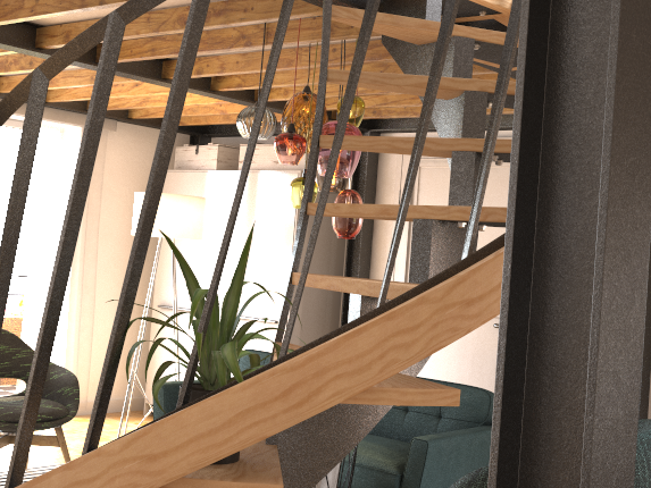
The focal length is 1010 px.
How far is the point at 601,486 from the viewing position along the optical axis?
1.22m

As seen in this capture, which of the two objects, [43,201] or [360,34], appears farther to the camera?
[43,201]

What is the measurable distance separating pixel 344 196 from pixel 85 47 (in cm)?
235

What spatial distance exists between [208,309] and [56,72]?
2.33 ft

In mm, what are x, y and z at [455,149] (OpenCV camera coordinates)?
(403, -295, 3112)

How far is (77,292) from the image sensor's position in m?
7.88

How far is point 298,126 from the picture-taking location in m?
4.65

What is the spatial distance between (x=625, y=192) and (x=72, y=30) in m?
4.38

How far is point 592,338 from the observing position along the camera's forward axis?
120cm

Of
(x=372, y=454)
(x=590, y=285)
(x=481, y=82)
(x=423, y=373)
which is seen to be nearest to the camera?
(x=590, y=285)

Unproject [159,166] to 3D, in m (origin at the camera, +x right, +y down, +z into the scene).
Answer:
(-0.38, -0.18, 2.33)

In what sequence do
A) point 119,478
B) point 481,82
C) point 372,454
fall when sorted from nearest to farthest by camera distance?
point 119,478 → point 481,82 → point 372,454

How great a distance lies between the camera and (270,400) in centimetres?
223

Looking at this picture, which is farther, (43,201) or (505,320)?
(43,201)

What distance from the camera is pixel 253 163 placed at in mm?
7667

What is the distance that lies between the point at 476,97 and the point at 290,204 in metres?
4.09

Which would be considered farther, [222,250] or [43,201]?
[43,201]

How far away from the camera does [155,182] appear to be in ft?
7.64

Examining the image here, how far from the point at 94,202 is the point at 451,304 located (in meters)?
6.07

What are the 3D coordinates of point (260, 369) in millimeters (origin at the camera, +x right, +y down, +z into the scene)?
(-145, 282, 2283)

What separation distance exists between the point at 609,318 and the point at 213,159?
6863 millimetres

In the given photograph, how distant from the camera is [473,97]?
3.32 m

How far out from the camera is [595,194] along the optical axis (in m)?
1.26
